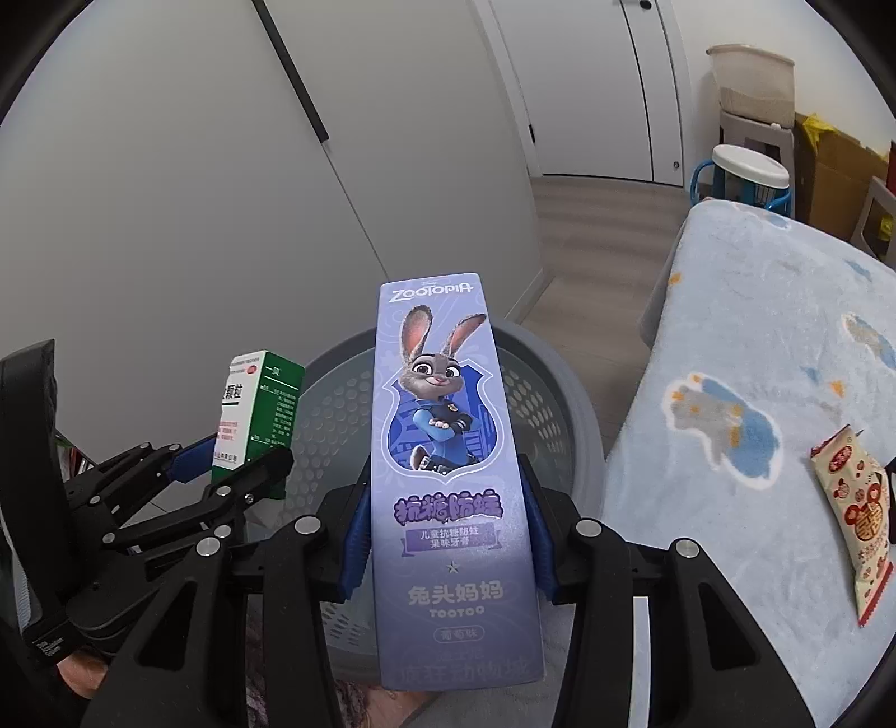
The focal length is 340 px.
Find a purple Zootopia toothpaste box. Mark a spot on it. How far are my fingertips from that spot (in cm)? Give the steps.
Where the fingertips would meet: pixel (451, 470), depth ~ 12.9 cm
Purple Zootopia toothpaste box: pixel (458, 623), depth ~ 7.2 cm
Forward = object depth - fingertip depth = 7.2 - 12.9 = -5.7 cm
Right of the fingertips ~ 0.2 cm
Down from the fingertips ~ 2.7 cm
Distance = sqrt(forward**2 + right**2 + down**2) = sqrt((-5.7)**2 + 0.2**2 + 2.7**2) = 6.3 cm
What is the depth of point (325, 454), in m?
0.317
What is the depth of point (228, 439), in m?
0.157
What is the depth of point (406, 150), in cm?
48.7
